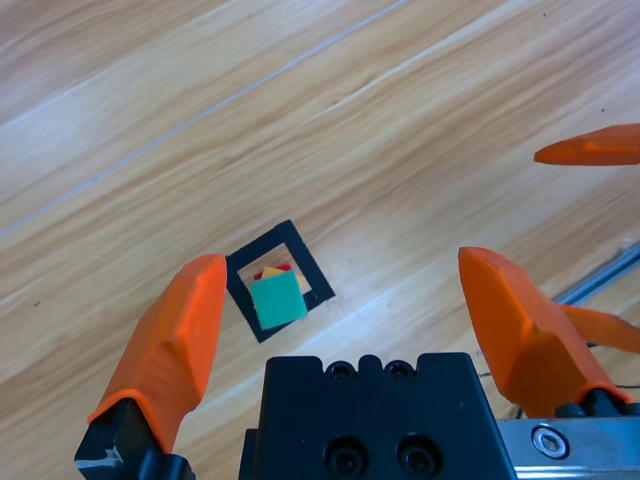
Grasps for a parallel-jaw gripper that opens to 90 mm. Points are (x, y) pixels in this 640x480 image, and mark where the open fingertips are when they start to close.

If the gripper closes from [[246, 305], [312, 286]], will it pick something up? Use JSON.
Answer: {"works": true}

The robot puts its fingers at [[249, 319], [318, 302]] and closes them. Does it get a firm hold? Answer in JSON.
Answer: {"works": true}

